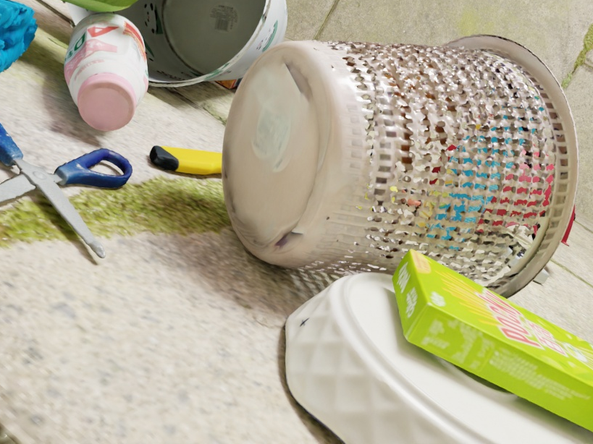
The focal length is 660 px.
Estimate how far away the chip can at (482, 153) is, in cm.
78.2
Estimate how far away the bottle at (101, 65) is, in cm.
56.4
